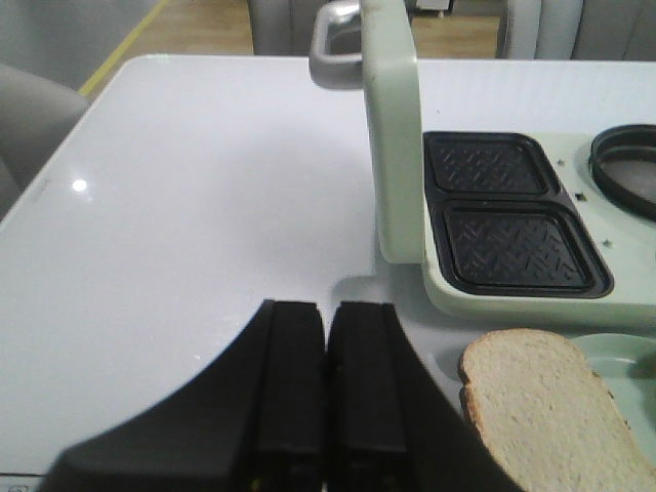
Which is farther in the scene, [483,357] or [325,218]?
[325,218]

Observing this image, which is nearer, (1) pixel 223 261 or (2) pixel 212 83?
(1) pixel 223 261

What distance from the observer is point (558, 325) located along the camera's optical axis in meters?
0.429

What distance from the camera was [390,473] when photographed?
0.071 m

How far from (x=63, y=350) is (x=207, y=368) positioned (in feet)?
1.315

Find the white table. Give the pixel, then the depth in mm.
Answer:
(206, 205), 570 mm

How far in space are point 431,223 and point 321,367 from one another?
379 millimetres

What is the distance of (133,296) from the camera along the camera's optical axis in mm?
468

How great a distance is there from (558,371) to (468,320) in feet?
0.306

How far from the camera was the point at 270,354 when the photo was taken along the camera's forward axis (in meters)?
0.095

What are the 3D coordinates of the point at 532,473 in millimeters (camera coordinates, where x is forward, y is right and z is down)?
(314, 126, 155)

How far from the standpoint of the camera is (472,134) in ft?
1.906

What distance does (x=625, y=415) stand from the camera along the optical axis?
14.95 inches

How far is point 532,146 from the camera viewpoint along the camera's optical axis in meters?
0.560

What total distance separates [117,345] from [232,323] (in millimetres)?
96

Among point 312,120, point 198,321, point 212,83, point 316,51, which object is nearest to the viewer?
point 316,51

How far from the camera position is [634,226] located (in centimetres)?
45.8

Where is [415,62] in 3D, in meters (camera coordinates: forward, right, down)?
(0.294, 0.051, -0.094)
